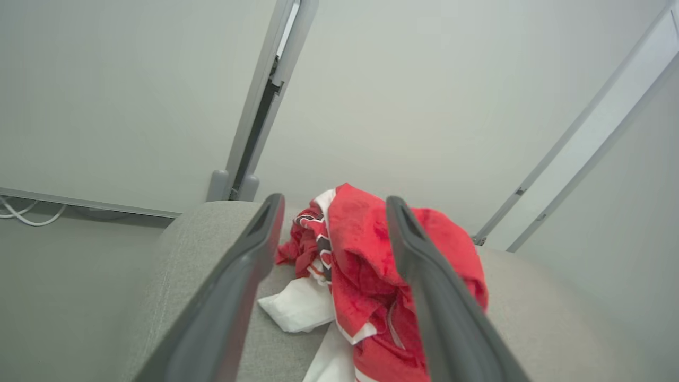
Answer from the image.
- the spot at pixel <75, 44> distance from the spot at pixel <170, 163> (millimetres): 280
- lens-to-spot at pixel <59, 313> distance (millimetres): 463
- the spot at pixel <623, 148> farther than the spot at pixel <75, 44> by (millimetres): 362
